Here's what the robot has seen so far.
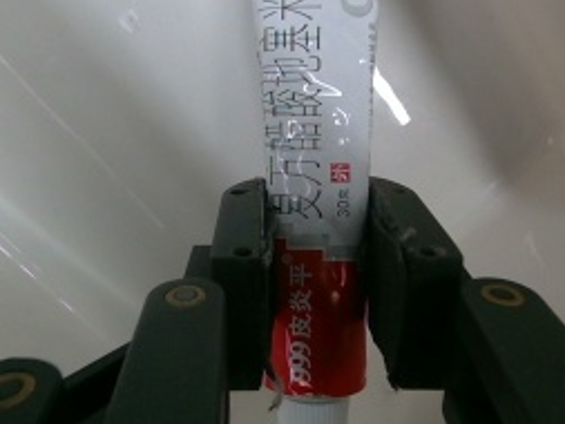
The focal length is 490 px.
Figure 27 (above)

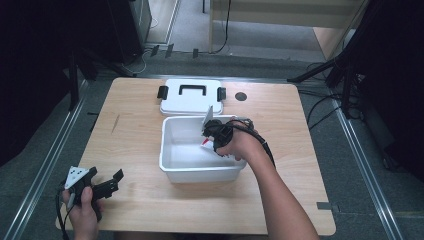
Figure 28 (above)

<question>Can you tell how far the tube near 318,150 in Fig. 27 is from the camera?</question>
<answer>3.4 in</answer>
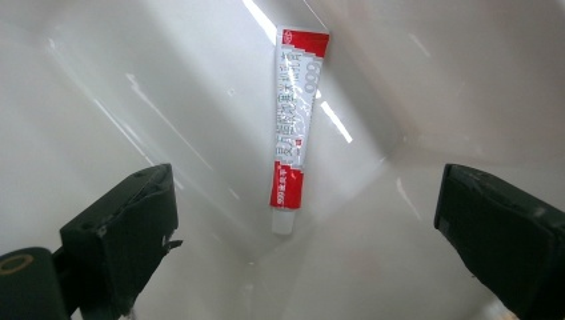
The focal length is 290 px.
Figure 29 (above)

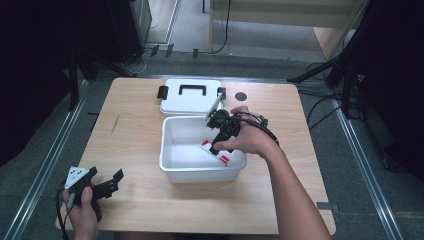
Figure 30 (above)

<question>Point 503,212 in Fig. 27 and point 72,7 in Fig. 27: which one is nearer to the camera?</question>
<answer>point 72,7 in Fig. 27</answer>
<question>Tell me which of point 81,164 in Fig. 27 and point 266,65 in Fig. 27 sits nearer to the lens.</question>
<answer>point 266,65 in Fig. 27</answer>
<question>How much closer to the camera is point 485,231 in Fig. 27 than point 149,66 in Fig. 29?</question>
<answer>1.5 in</answer>
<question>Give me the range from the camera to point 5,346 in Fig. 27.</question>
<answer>6.1 in</answer>
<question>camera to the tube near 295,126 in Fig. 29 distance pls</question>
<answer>7.8 in</answer>
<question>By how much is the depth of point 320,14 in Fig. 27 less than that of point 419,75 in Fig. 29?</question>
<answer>3.9 in</answer>
